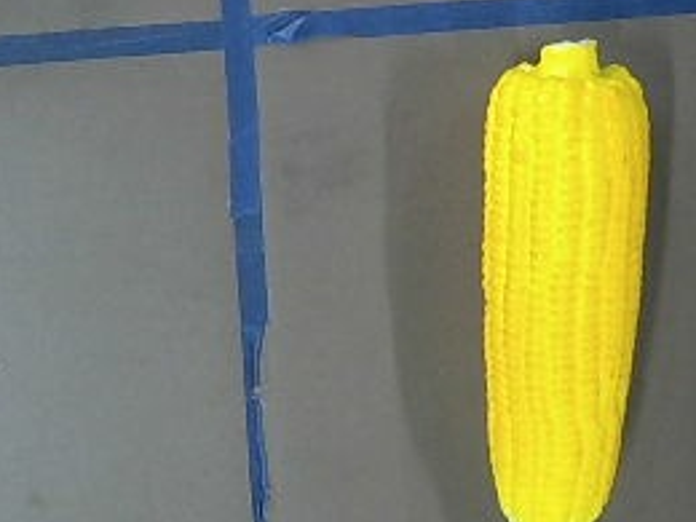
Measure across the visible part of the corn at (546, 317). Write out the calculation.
Physical span ≈ 4.7 cm
Edges: (486, 316), (636, 320)
Apparent span = sqrt((636 - 486)^2 + (320 - 316)^2) = 150 px
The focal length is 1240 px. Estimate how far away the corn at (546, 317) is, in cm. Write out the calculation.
Depth = focal length * physical span / apparent span = 1240 * 4.7 / 150 = 38.9 cm
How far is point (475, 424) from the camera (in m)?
0.44
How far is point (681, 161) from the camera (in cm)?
42.3
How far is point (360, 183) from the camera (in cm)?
42.3
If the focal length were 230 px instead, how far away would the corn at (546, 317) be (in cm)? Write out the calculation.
Depth = focal length * physical span / apparent span = 230 * 4.7 / 150 = 7.2 cm
